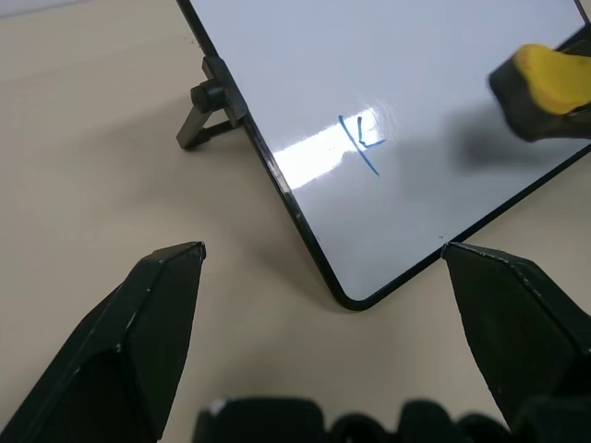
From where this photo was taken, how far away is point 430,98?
20 cm.
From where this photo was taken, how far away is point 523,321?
7 cm.
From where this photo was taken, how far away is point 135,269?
7 cm.
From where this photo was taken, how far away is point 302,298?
19 cm.
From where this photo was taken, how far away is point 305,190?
17 cm.
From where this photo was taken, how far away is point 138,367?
6 cm.
